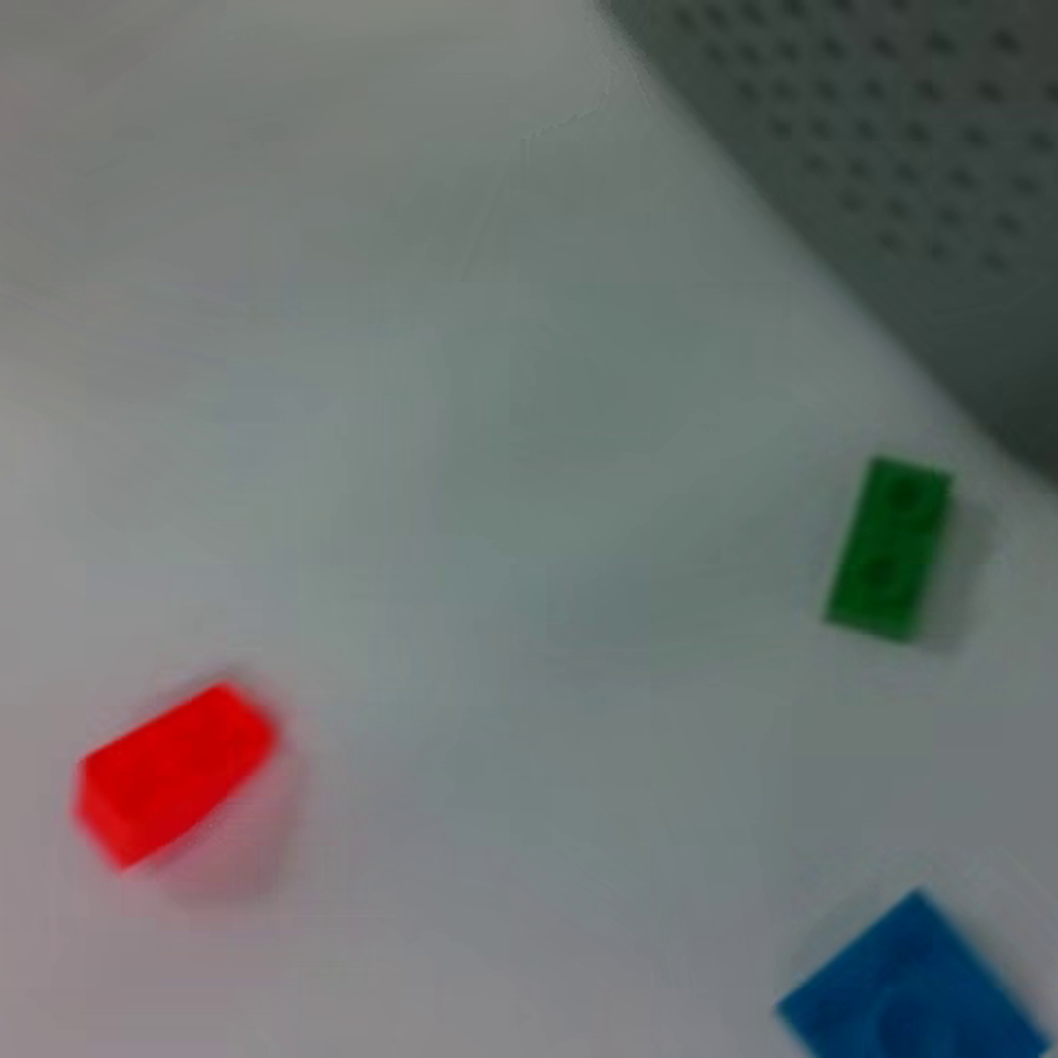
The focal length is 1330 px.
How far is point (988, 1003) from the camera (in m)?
0.23
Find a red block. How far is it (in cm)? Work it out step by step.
Pixel: (153, 781)
Endpoints: (148, 722), (204, 817)
Span in the image = sqrt((204 - 148)^2 + (817 - 722)^2) = 110 px
Actual span ≈ 2.1 cm
Depth = focal length * actual span / span in the image = 1330 * 2.1 / 110 = 25.4 cm
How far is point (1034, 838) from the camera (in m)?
0.24
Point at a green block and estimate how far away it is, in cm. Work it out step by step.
Pixel: (902, 508)
Endpoints: (869, 631), (912, 466)
Span in the image = sqrt((912 - 869)^2 + (631 - 466)^2) = 171 px
Actual span ≈ 3.2 cm
Depth = focal length * actual span / span in the image = 1330 * 3.2 / 171 = 24.9 cm
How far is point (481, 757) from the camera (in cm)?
25.4
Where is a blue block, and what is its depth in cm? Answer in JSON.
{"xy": [909, 992], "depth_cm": 22.9}
